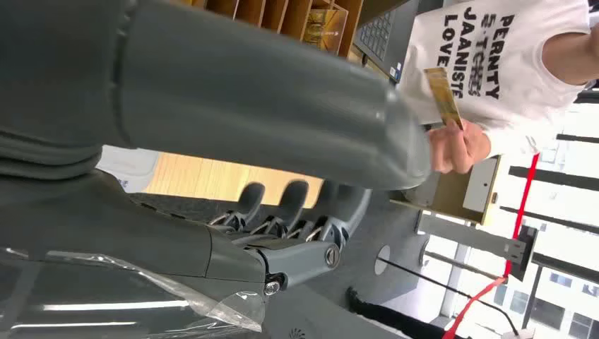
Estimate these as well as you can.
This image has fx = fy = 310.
measured depth of the spot at pixel column 281, row 311 ... 116.3 cm
the spot at pixel column 506, row 92 observed depth ... 73.2 cm
camera depth of the spot at pixel column 174, row 183 ... 37.1 cm
the spot at pixel column 582, row 20 depth ... 64.9 cm
depth reading for the spot at pixel column 507, row 29 ... 70.3 cm
farther target (the spot at pixel column 379, row 61, the spot at pixel column 297, row 312) ... the spot at pixel column 297, row 312
distance from the spot at pixel column 507, row 29 to the spot at pixel column 174, row 183 ... 80.1 cm
